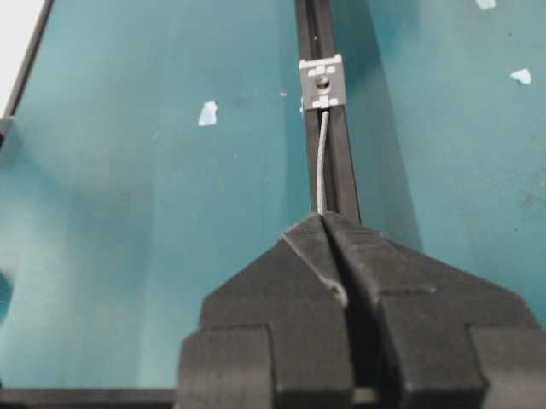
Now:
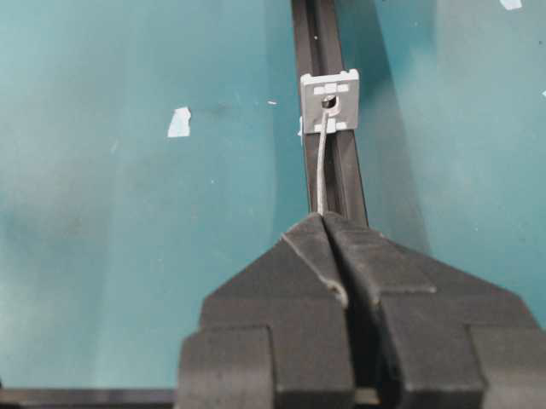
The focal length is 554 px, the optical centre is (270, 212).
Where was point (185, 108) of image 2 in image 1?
[212, 101]
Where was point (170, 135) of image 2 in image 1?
[200, 124]
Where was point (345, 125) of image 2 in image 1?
[336, 101]
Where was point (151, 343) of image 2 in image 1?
[189, 282]
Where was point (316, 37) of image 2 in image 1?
[315, 37]
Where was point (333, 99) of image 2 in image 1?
[328, 82]
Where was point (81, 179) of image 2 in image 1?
[130, 162]
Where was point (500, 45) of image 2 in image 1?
[475, 37]
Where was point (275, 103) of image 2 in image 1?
[285, 94]
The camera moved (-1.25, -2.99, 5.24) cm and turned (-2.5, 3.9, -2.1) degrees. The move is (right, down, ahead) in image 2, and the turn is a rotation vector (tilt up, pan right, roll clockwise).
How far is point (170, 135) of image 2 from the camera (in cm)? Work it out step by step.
In image 1: (200, 124)
Lens distortion: small
Without the rotation = (200, 124) rotated by (2.5, -3.9, 2.1) degrees = (164, 95)
Disparity in y = 95 - 135 = -40 px
Pixels from centre = 95 - 212 = -117 px
Depth = (focal length * move down - pixels from centre * move ahead) / disparity = (554 * (-2.99) - (-117) * 5.24) / (-40) = (-1656.46 - (-613.08)) / (-40) = -1043.38 / (-40) = 26.1 cm
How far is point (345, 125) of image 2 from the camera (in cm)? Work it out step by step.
In image 1: (336, 101)
Lens distortion: small
Without the rotation = (336, 101) rotated by (2.5, -3.9, 2.1) degrees = (303, 78)
Disparity in y = 78 - 125 = -47 px
Pixels from centre = 78 - 212 = -134 px
Depth = (focal length * move down - pixels from centre * move ahead) / disparity = (554 * (-2.99) - (-134) * 5.24) / (-47) = (-1656.46 - (-702.16)) / (-47) = -954.3 / (-47) = 20.3 cm
